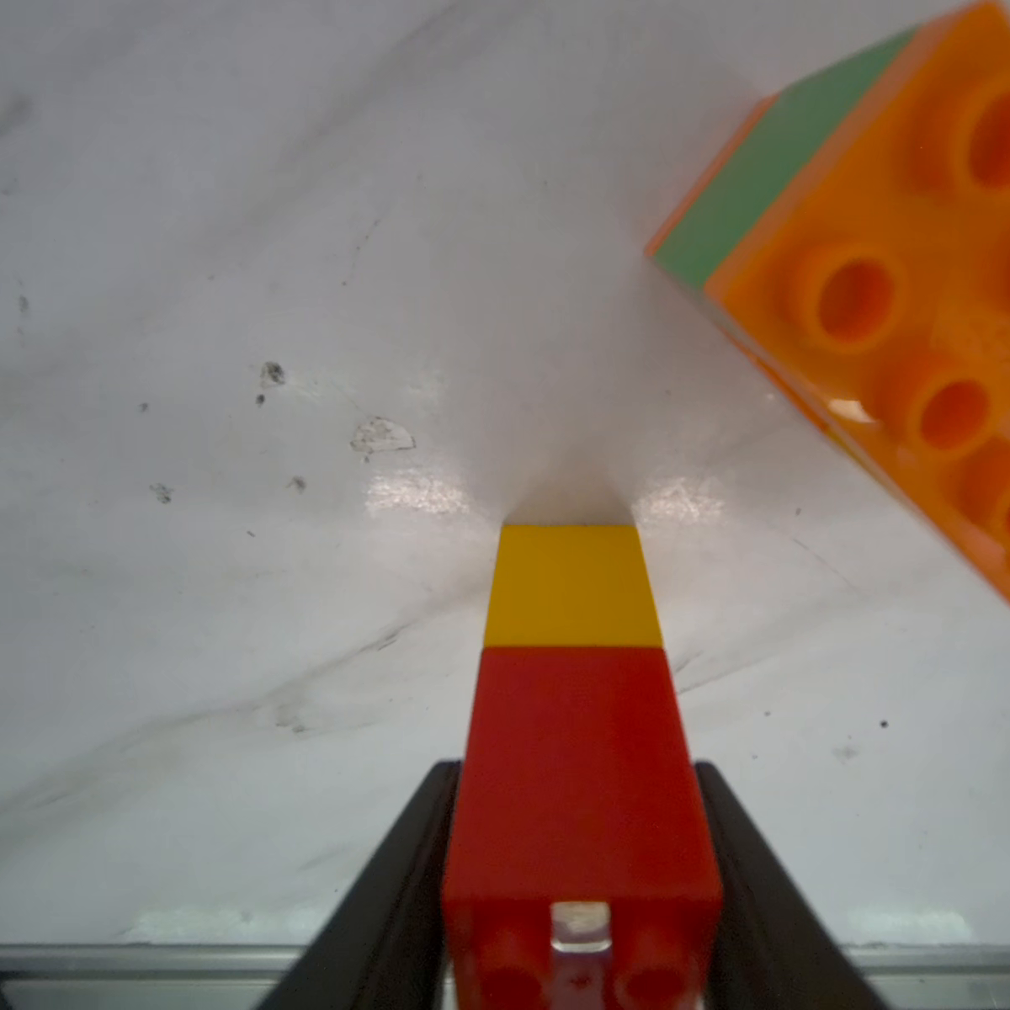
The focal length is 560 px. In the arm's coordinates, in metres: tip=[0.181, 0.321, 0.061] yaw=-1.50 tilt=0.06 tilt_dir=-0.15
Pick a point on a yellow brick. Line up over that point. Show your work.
Yellow brick: at (571, 594)
Spot straight below the gripper: (574, 615)
Offset right in the picture ≈ -0.001 m
Offset up in the picture ≈ 0.024 m
Picture right, in the arm's axes = (cos(yaw), sin(yaw)) = (cos(-1.50), sin(-1.50)) = (0.071, -0.997)
Picture up, in the arm's axes = (-sin(yaw), cos(yaw)) = (0.997, 0.071)
Move = offset right × picture right + offset up × picture up = -0.001 × (0.071, -0.997) + 0.024 × (0.997, 0.071) = (0.024, 0.003) m
Target = tip + move = (0.181, 0.321) + (0.024, 0.003) = (0.205, 0.324) m
Distance to move = √(0.024² + 0.003²) = 0.024 m
Lined up before the move (within 0.02 m)? 0.024 ≥ 0.02, so no
